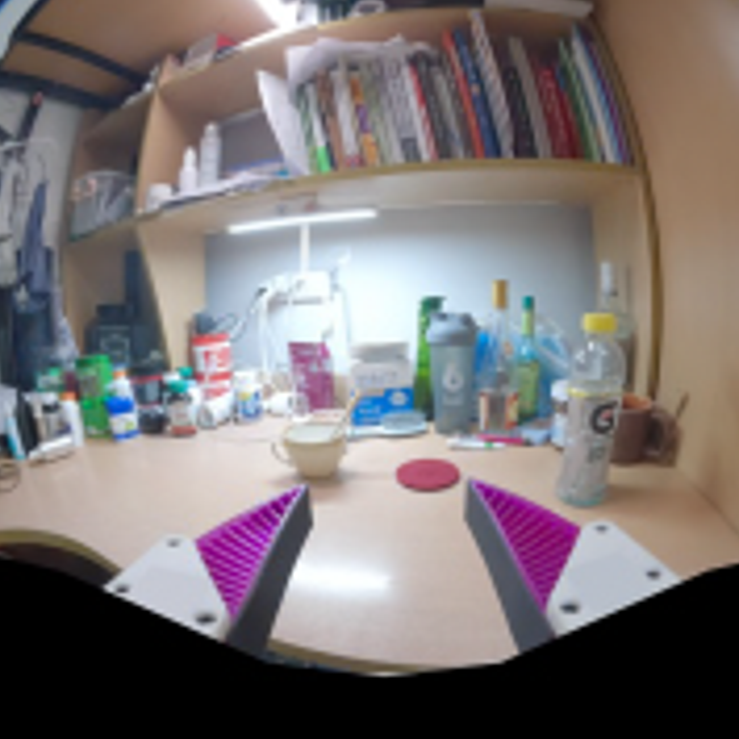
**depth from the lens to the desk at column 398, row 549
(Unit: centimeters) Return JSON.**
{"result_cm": 35.9}

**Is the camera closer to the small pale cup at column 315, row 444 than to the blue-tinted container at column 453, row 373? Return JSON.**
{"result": true}

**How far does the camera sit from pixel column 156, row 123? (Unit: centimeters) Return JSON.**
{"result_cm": 59.7}

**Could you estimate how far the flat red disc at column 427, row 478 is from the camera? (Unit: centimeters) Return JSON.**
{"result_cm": 50.6}

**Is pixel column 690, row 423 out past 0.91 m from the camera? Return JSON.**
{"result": false}

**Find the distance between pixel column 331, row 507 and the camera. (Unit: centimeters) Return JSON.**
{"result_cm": 44.9}

